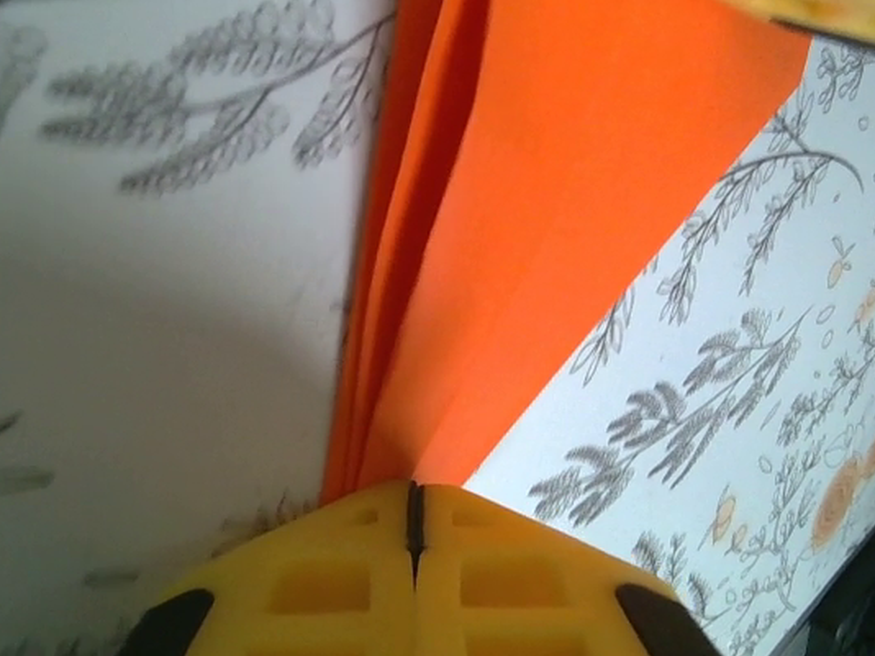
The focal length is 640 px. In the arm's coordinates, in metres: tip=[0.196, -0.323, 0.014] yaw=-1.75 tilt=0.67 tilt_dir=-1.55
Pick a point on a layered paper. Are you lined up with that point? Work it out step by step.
Layered paper: pixel (561, 168)
Going straight down, the gripper lands at: (403, 508)
Error right in the image ≈ 0.029 m
Error up in the image ≈ 0.048 m
Image right, in the arm's axes = (cos(yaw), sin(yaw)) = (cos(-1.75), sin(-1.75)) = (-0.178, -0.984)
Image up, in the arm's axes = (-sin(yaw), cos(yaw)) = (0.984, -0.178)
Move = error right × image right + error up × image up = 0.029 × (-0.178, -0.984) + 0.048 × (0.984, -0.178) = (0.042, -0.037) m
New position = tip + move = (0.196, -0.323) + (0.042, -0.037) = (0.238, -0.360) m
Distance to move = √(0.042² + (-0.037)²) = 0.056 m
Lined up (within 0.02 m)? 0.056 ≥ 0.02, so no
